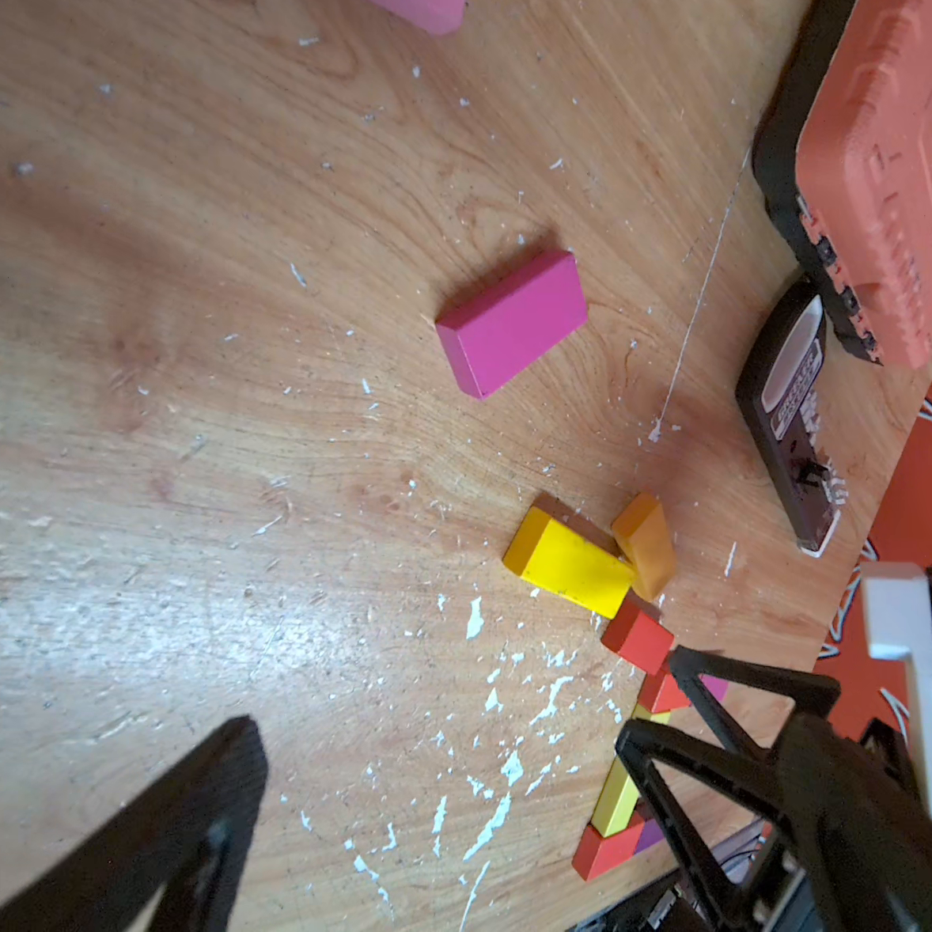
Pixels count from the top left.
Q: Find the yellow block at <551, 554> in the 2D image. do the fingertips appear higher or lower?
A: The fingertips are lower in the 2D image.
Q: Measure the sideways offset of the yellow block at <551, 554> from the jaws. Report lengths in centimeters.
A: Close to 1.5 centimetres to the right.
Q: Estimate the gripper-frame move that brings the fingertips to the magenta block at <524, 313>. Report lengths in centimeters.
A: 0.2 centimetres to the right, 3.8 centimetres up and 13.7 centimetres forward in the hand's frame.
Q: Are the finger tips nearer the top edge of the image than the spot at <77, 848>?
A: Yes.
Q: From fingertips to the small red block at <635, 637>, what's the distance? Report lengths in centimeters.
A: It's 24.7 centimetres.
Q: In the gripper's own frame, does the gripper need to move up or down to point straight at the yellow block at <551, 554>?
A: For pointing at the yellow block at <551, 554>, the required vertical shift in the tool frame is down.
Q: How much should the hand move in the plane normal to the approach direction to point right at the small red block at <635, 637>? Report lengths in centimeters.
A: To center the small red block at <635, 637> on the tool axis, the gripper moves 7.1 centimetres to the right and 15.8 centimetres down.
